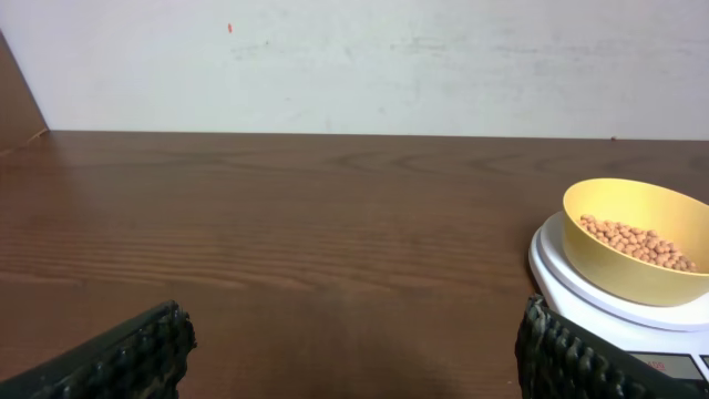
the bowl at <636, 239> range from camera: 31 centimetres
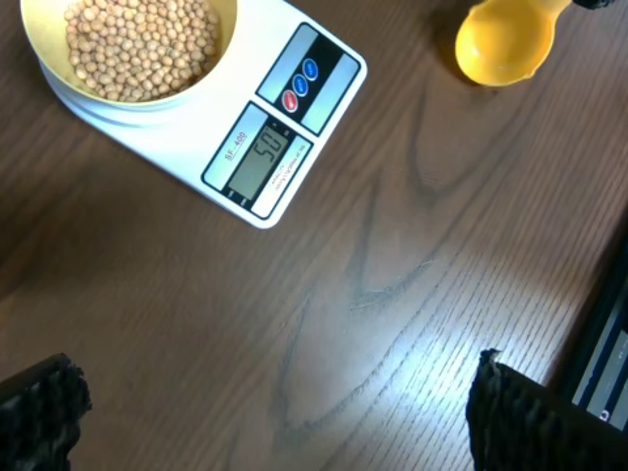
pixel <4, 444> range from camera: 7 centimetres
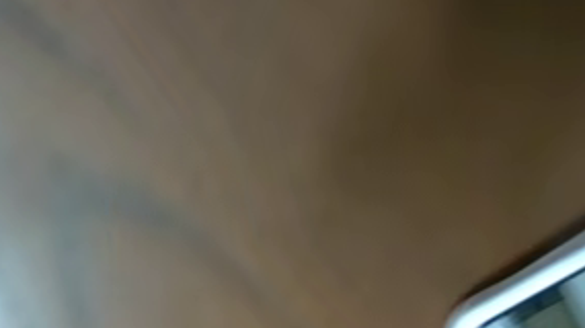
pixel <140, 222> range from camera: 24 centimetres
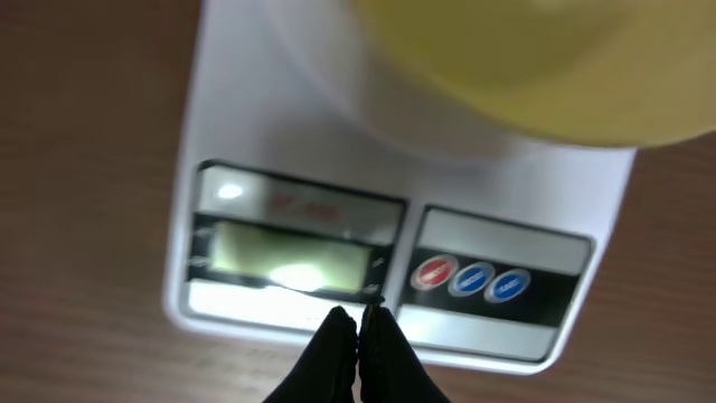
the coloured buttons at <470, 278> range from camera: 13 centimetres
